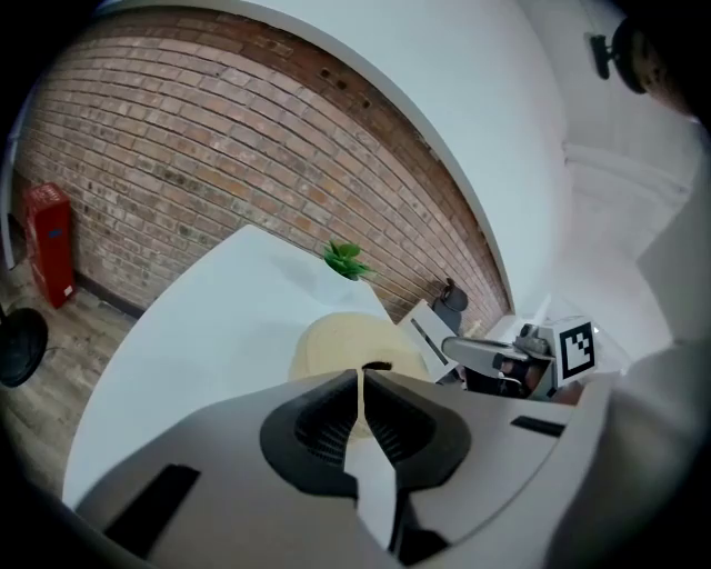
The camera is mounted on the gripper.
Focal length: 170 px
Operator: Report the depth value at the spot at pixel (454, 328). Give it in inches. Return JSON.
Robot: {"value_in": 41.1}
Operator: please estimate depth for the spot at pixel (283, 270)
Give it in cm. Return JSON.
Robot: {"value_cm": 45.2}
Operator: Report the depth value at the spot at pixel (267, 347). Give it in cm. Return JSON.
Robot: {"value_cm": 23.4}
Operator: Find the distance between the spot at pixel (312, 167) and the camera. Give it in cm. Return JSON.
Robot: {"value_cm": 53.9}
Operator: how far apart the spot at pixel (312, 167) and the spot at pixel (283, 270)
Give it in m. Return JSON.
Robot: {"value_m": 0.412}
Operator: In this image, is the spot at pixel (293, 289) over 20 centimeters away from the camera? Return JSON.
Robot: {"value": true}
